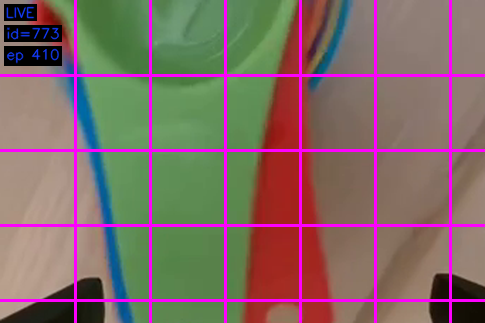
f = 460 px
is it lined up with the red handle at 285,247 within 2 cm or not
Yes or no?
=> Yes.
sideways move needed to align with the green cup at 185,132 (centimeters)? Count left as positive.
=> +2.1
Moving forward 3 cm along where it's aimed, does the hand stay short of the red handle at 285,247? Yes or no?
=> No.
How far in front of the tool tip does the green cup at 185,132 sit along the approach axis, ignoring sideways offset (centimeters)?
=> 1.4
